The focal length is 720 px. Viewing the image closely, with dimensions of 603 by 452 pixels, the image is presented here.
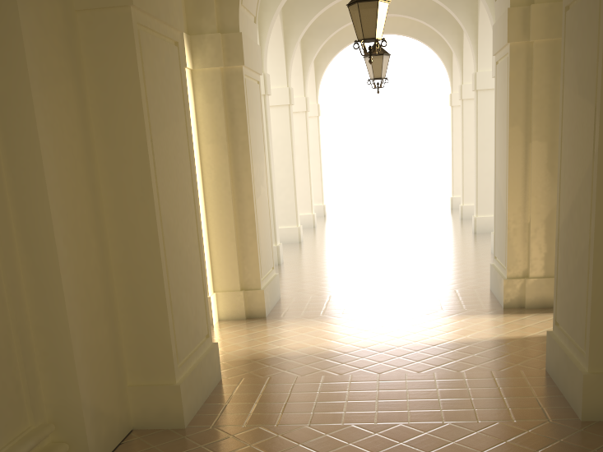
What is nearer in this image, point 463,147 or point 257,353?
point 257,353

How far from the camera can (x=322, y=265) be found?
15525 mm

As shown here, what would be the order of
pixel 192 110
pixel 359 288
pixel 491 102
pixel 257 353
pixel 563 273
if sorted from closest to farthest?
1. pixel 563 273
2. pixel 257 353
3. pixel 192 110
4. pixel 359 288
5. pixel 491 102

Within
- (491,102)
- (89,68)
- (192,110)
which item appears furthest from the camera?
(491,102)

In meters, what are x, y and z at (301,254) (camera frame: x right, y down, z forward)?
(0.00, 0.69, 17.53)

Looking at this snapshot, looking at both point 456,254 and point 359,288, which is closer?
point 359,288

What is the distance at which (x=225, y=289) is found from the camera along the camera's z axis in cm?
1082

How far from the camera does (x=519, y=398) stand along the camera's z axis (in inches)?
260

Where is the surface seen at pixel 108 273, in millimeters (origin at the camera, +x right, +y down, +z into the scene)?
(-1671, 408, 6264)

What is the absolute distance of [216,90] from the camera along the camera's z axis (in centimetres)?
1053

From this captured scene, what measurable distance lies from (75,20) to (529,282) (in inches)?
273

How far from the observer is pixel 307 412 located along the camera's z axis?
6626 mm

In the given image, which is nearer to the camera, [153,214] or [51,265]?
[51,265]

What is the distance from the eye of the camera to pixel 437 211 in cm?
2625

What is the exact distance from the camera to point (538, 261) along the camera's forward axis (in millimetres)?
10237

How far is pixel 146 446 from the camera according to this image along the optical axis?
6030 millimetres

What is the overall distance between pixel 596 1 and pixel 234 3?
18.8ft

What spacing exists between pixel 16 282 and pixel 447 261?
10.9 m

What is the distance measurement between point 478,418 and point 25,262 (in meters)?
3.96

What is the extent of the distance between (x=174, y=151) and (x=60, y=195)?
165 centimetres

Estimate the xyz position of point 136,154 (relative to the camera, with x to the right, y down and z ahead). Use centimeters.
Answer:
(-138, -59, 624)

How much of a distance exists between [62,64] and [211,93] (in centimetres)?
482

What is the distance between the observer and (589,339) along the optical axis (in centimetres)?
594
